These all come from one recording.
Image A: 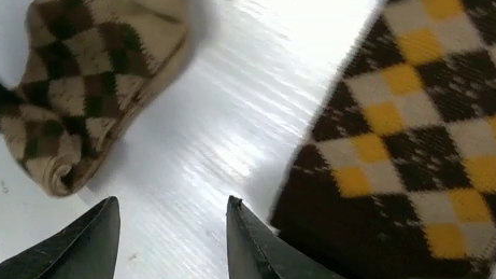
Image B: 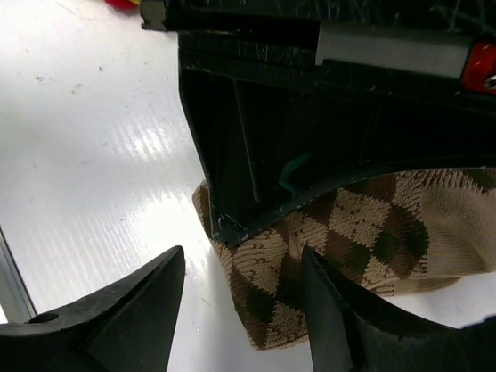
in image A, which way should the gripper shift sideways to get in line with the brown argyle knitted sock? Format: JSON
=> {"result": "left"}
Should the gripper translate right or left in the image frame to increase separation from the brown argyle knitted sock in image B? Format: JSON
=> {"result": "left"}
